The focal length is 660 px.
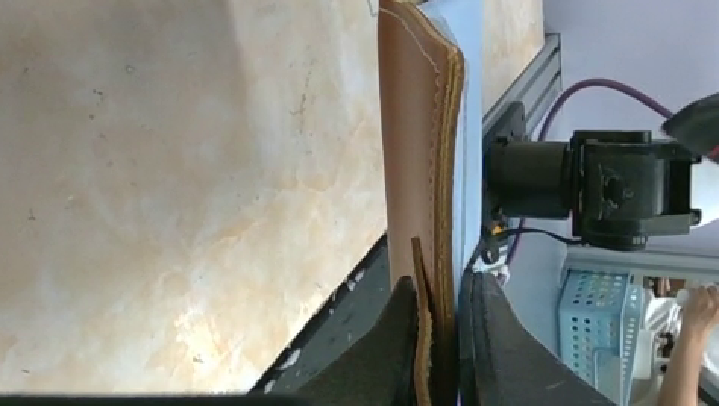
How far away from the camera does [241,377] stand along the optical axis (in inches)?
10.50

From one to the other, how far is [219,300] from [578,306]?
0.667 metres

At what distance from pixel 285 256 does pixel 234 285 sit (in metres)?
0.035

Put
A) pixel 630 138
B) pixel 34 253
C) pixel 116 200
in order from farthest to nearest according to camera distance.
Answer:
pixel 630 138
pixel 116 200
pixel 34 253

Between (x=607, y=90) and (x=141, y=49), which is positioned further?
(x=607, y=90)

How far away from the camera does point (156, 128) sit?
219 millimetres

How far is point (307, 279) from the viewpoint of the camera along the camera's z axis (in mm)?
305

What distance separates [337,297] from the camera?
32.8 cm

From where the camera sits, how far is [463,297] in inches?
4.64

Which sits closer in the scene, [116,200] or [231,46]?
[116,200]

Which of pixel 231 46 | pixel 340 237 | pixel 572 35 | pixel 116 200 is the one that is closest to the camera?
pixel 116 200

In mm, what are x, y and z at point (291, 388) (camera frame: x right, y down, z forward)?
(-8, 23, 84)

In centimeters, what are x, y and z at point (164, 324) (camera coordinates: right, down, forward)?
(-6.4, 4.1, 22.8)

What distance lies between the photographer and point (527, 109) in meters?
0.645

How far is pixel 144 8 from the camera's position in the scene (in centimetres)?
21.2

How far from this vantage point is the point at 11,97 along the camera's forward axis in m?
0.176

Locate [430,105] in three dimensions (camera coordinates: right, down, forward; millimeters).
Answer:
(12, -16, 107)

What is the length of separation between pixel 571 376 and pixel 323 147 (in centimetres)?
23.3

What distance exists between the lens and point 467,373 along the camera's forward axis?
0.308 ft

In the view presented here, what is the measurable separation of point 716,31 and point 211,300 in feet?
2.116

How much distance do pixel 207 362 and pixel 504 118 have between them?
37.9cm

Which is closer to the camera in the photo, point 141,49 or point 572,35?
point 141,49
